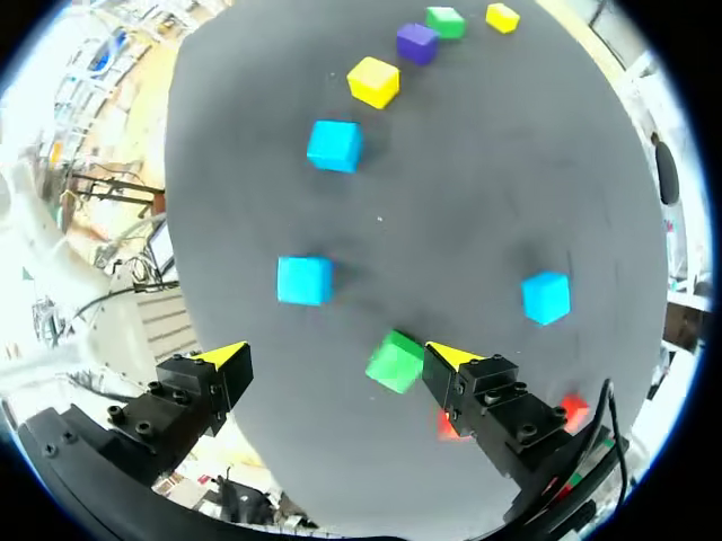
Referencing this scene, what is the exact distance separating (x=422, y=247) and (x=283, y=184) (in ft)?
0.403

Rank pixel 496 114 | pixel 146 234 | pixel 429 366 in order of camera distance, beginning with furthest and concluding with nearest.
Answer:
1. pixel 146 234
2. pixel 496 114
3. pixel 429 366

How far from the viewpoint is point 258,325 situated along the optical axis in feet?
0.654

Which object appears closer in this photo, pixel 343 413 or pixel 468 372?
pixel 468 372

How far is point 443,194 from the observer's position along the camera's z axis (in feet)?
0.535

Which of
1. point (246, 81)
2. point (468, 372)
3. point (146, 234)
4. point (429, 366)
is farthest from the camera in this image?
point (146, 234)

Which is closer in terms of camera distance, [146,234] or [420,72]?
[420,72]

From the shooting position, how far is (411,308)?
172 millimetres

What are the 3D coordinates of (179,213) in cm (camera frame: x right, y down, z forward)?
(-18.5, -5.5, 21.6)

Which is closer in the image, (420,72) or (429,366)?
(429,366)

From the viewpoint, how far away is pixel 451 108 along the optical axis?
15.7 cm

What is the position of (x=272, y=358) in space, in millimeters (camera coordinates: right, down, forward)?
(-66, 89, 199)

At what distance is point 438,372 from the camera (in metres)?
0.090

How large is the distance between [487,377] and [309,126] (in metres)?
0.212

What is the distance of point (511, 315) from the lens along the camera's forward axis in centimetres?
15.5

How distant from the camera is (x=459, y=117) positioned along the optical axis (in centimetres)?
15.6

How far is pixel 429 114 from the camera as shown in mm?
161

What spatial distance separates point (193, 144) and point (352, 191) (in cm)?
20.2

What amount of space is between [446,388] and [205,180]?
0.860ft

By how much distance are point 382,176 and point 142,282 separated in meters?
1.161

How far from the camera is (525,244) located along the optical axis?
15.0 cm

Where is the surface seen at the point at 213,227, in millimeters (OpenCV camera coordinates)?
(-128, -34, 206)

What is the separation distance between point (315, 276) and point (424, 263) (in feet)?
0.261
